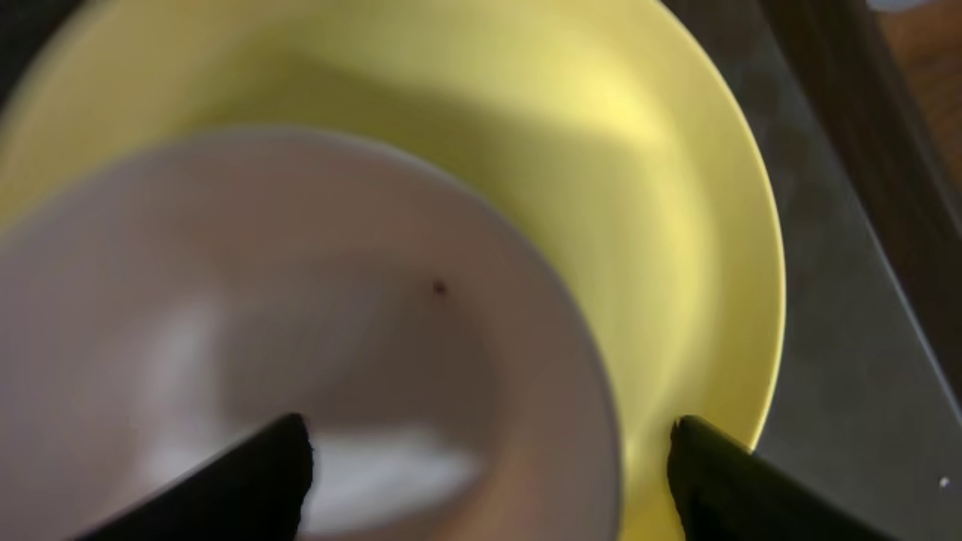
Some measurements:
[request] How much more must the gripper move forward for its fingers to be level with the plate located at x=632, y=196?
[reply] about 5.6 centimeters
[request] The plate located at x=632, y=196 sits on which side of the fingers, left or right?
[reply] right
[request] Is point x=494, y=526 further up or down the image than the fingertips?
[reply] down
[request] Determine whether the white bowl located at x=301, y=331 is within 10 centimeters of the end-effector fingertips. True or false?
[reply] true
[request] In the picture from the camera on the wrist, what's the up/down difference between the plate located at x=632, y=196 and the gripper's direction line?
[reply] 3.3 centimeters up
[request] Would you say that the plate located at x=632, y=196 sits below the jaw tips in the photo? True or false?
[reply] false
